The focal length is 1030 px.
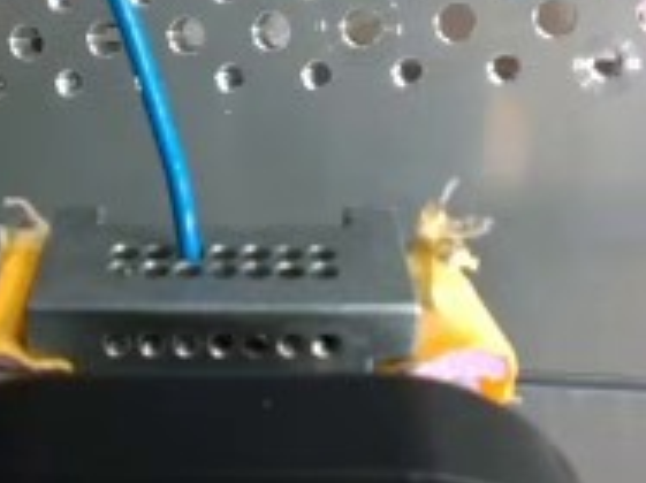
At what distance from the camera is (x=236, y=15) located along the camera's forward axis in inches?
8.97

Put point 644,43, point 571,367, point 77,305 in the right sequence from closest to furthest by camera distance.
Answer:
point 77,305 → point 644,43 → point 571,367

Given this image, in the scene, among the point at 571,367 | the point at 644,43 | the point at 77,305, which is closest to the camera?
the point at 77,305

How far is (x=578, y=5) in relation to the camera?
215 mm

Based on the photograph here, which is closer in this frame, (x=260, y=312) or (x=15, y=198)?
(x=260, y=312)

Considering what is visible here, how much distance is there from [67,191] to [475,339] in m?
0.153

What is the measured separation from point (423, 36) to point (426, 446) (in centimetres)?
15.4

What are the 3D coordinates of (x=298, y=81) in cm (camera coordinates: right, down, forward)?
(-0.5, -3.6, 22.9)

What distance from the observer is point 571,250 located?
22.9cm

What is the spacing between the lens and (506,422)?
86mm

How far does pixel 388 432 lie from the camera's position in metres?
0.082

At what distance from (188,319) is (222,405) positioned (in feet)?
0.088

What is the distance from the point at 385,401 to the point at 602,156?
0.495 ft

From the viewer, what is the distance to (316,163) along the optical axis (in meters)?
0.234

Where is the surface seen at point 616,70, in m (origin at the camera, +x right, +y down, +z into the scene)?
(0.059, -0.035, 0.218)

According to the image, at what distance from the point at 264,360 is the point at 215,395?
0.091ft

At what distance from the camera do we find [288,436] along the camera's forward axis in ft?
0.265

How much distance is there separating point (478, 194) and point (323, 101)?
40 mm

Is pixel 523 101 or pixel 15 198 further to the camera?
pixel 15 198

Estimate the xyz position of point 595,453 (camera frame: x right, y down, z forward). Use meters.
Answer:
(0.060, 0.047, 0.241)

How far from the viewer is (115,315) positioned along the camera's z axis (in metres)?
0.109

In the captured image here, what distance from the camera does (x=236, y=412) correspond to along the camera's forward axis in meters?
0.083
